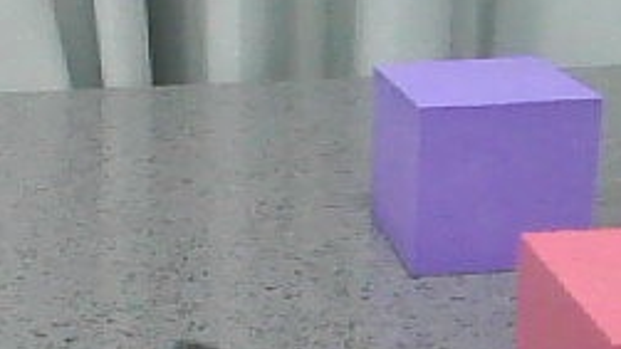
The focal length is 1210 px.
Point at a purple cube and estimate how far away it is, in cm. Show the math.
Pixel: (488, 144)
Edges: (374, 165), (597, 165)
Size in pixels = 597 - 374 = 223 px
True size ≈ 7.8 cm
Depth = focal length × true size / size in pixels = 1210 × 7.8 / 223 = 42.3 cm
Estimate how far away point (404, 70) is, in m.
0.436
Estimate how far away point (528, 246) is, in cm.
28.3
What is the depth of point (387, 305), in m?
0.388
